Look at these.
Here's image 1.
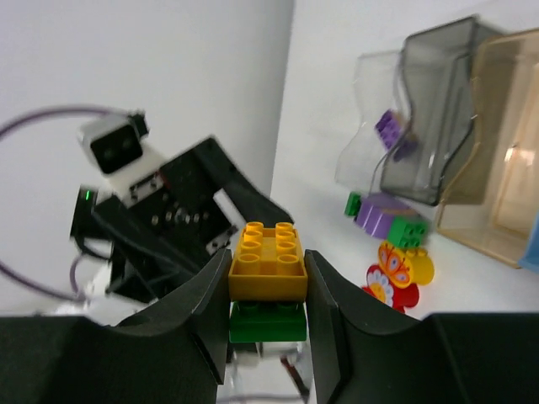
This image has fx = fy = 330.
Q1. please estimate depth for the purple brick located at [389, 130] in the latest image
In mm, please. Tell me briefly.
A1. Maybe 413 mm.

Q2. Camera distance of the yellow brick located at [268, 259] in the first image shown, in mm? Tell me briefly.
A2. It's about 136 mm away.

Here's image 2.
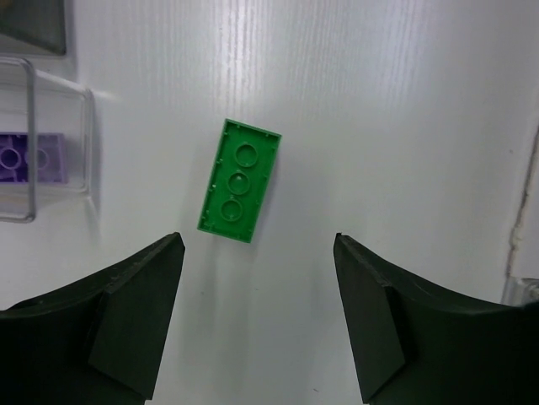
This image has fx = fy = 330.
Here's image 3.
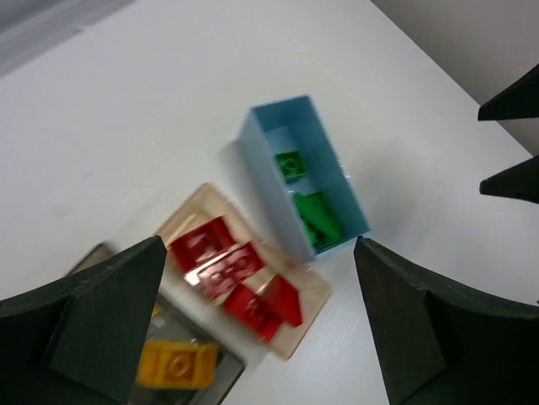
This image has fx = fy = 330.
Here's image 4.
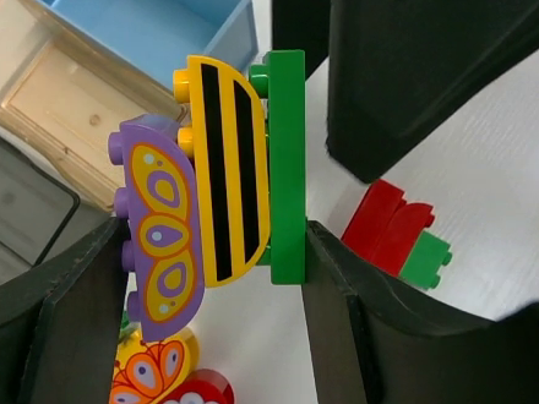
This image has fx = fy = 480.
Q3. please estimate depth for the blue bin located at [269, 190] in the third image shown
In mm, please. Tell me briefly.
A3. Somewhere near 363 mm.

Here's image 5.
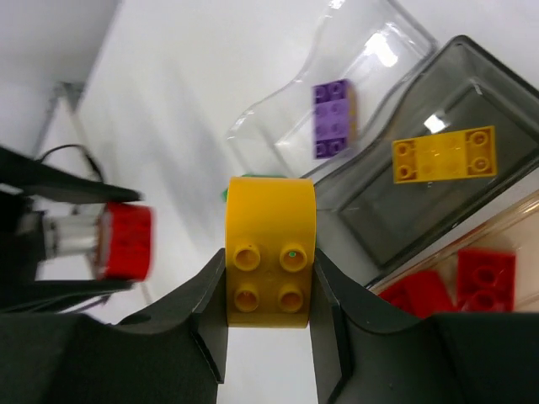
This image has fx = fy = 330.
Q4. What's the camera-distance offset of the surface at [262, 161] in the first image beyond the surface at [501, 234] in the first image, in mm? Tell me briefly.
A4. Roughly 626 mm.

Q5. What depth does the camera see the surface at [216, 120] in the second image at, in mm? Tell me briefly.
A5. 225 mm or so.

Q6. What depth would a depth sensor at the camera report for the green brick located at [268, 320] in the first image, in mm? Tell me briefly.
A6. Close to 126 mm.

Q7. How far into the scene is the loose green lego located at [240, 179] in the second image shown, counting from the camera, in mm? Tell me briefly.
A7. I'd estimate 186 mm.

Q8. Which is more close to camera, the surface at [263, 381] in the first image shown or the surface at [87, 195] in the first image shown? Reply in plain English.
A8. Going with the surface at [87, 195] in the first image shown.

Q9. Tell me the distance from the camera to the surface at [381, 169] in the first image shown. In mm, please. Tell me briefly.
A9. Estimated at 365 mm.

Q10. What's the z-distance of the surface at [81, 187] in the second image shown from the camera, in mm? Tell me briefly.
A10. Somewhere near 230 mm.

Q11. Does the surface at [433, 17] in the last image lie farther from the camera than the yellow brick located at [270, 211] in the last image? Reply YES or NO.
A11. YES.

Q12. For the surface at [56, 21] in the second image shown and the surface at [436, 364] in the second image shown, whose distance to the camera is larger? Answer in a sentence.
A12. The more distant is the surface at [56, 21] in the second image shown.

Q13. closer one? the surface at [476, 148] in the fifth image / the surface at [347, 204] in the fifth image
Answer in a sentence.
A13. It looks like the surface at [476, 148] in the fifth image is nearer.

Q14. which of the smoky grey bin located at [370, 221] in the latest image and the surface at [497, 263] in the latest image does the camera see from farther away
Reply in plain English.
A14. the smoky grey bin located at [370, 221] in the latest image

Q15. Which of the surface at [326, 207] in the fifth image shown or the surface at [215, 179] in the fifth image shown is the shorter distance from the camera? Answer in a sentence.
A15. The surface at [326, 207] in the fifth image shown is nearer the lens.

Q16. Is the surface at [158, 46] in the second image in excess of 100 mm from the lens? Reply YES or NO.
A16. YES.

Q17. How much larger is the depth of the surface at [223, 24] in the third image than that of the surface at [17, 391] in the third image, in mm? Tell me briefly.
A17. Approximately 374 mm.

